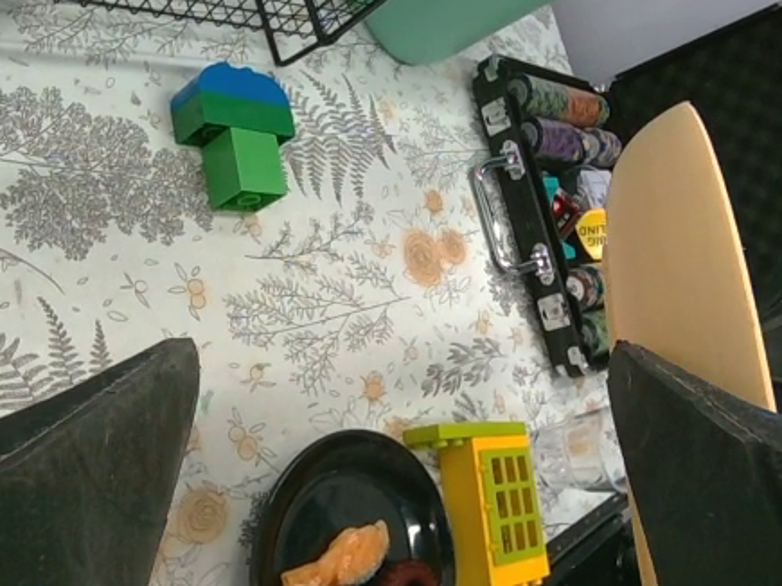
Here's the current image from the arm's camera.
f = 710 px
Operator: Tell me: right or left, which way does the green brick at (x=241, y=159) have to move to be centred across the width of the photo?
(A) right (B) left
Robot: (A) right
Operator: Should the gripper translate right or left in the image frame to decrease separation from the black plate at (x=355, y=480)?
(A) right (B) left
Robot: (B) left
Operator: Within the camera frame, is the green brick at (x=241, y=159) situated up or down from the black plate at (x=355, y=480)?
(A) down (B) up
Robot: (B) up
